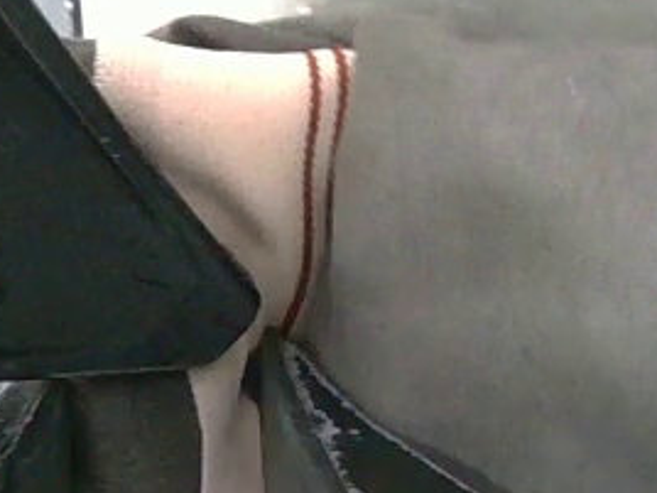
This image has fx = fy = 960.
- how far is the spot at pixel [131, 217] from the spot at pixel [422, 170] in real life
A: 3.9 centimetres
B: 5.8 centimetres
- A
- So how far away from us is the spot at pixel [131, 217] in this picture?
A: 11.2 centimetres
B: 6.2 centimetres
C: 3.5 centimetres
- A
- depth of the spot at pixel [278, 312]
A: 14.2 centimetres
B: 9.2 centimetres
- A
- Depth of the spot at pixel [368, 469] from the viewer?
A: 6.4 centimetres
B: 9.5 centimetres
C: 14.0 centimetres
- B
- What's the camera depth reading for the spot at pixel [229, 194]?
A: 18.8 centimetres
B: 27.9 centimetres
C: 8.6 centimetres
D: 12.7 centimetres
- D
